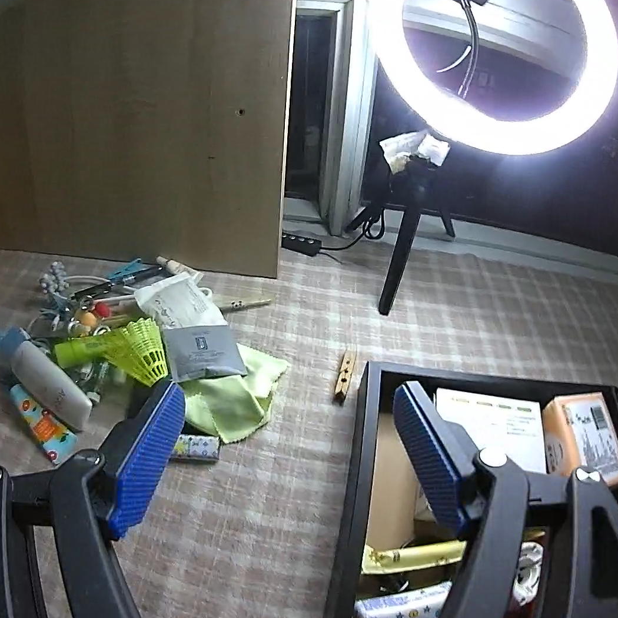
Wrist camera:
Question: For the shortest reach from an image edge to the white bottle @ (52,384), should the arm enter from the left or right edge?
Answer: Left.

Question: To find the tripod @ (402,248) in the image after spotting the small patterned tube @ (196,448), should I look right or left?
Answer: Right.

